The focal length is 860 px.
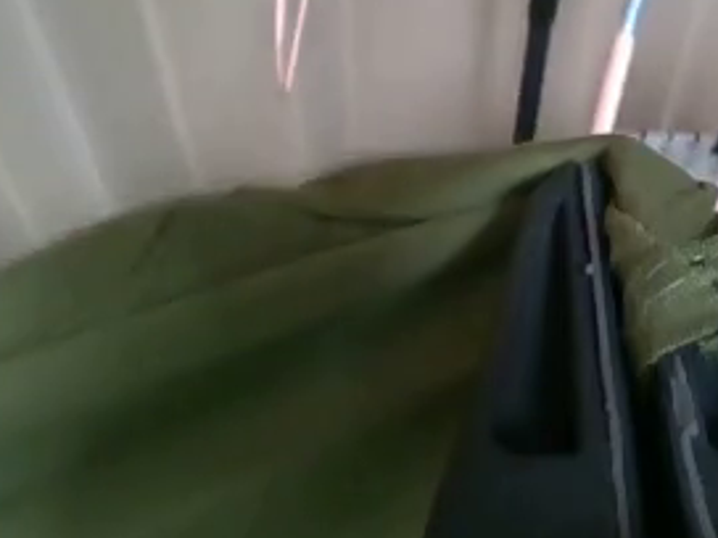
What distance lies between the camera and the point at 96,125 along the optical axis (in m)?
0.846

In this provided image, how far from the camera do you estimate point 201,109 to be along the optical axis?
90.4cm

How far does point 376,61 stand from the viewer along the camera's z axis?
3.141 feet

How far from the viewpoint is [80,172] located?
0.877m

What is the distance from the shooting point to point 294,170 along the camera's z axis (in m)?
1.026

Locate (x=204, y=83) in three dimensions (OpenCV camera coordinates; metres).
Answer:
(-0.146, -0.184, 0.879)

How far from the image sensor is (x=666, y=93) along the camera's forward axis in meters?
1.190

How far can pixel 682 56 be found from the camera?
3.745ft

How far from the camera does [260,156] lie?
0.974 m

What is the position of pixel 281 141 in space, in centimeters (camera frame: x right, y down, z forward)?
(-8.1, -14.2, 96.9)

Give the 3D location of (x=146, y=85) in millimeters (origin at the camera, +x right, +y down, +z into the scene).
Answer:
(-195, -175, 860)

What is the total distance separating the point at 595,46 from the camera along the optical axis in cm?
105.7
